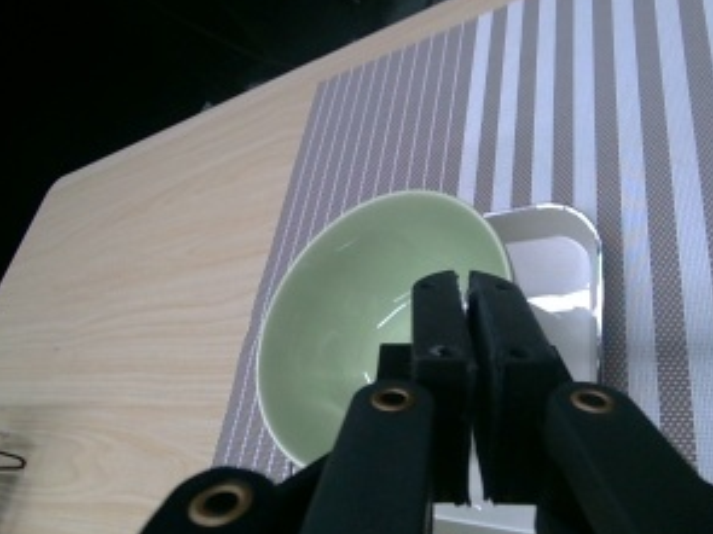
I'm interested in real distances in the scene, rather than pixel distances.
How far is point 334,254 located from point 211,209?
0.254 metres

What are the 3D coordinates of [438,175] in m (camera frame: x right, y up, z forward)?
(0.051, 0.057, 0.322)

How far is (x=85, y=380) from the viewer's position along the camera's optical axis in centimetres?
47.1

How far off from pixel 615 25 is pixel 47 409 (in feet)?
1.757

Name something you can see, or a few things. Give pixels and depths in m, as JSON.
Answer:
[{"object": "bowl", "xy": [363, 305], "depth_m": 0.262}]

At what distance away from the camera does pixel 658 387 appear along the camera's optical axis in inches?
7.63

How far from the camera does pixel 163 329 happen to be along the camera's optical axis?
43.3cm

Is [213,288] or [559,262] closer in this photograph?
[559,262]

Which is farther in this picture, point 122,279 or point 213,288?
point 122,279

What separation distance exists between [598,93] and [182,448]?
334 mm

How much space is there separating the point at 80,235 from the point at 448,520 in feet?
1.826

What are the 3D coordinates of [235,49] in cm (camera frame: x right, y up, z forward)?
(-33.4, 61.0, 151.8)

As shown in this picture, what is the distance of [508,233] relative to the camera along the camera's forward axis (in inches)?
10.24

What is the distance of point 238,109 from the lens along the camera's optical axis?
0.534 m

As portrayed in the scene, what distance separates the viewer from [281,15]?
1.559 meters

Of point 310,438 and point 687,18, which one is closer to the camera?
point 310,438

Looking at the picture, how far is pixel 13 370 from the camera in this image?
572 millimetres

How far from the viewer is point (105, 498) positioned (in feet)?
1.242
